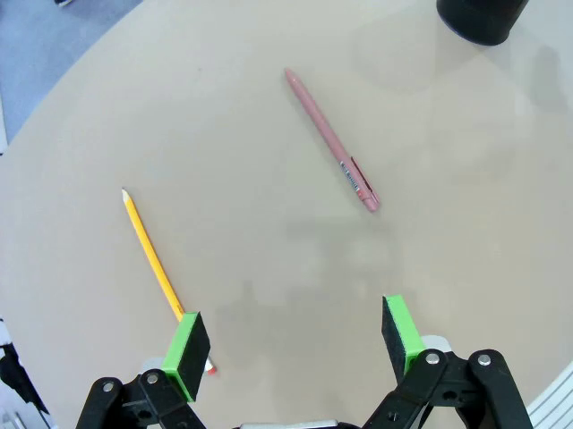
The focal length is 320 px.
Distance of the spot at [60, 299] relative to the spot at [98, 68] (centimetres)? I get 26.9 centimetres.
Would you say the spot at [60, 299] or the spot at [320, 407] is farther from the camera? I think the spot at [60, 299].
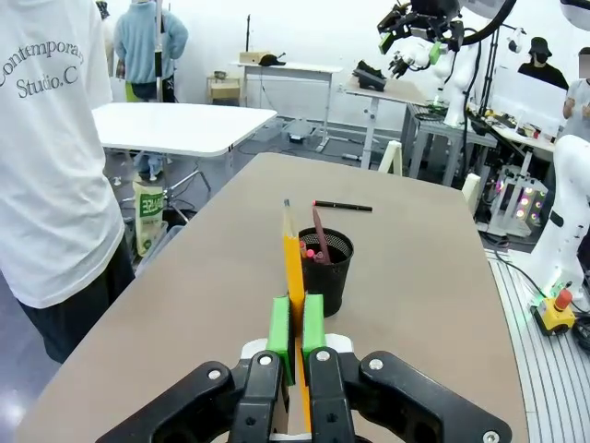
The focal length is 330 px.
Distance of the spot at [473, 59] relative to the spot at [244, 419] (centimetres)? I get 249.9 centimetres.
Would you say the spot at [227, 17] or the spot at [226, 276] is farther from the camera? I think the spot at [227, 17].
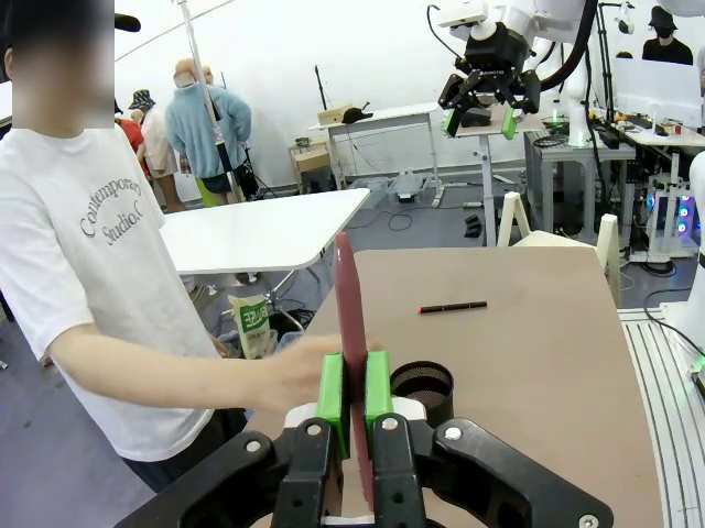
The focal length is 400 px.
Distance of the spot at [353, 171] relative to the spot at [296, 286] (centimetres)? I get 203.8 centimetres.
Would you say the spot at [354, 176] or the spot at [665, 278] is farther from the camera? I think the spot at [354, 176].
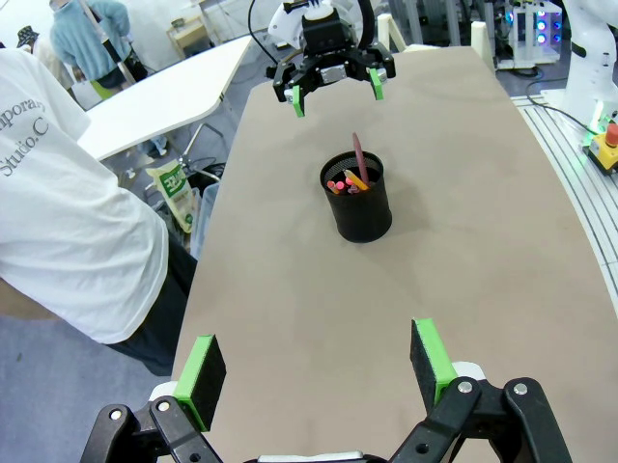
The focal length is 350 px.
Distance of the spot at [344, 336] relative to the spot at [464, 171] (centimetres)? I get 31.9 centimetres.
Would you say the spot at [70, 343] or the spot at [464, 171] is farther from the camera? I think the spot at [70, 343].
